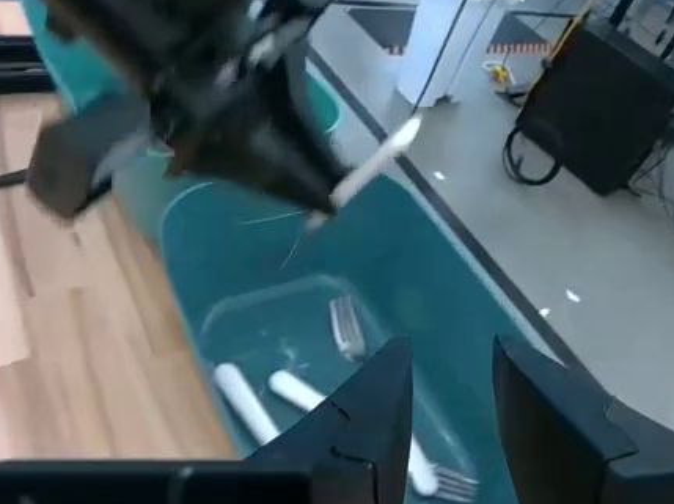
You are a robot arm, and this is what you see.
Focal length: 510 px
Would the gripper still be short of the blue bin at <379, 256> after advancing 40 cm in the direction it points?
no

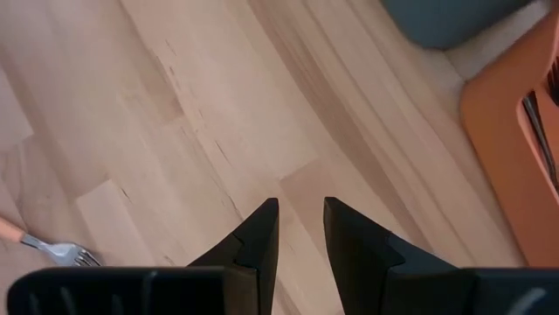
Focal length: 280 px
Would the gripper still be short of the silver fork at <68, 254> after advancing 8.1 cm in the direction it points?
yes

